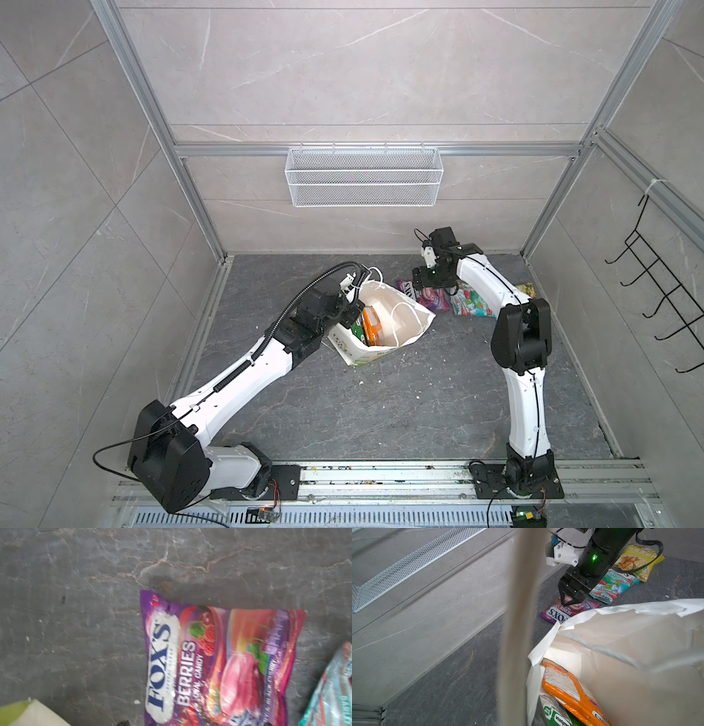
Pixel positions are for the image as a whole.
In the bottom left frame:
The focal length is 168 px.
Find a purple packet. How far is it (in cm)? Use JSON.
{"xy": [220, 670], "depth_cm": 14.5}
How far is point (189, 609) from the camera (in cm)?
15.3
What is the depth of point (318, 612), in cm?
16.9
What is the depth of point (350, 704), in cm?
14.2
